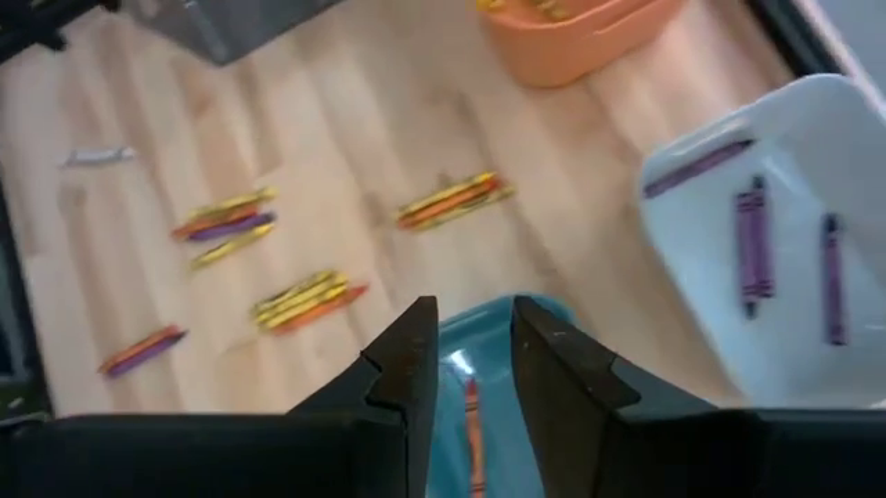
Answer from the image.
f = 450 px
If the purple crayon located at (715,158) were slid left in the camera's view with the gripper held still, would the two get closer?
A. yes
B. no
A.
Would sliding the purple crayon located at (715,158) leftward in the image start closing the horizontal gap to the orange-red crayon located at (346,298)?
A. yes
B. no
A.
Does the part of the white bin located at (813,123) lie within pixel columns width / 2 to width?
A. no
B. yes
B.
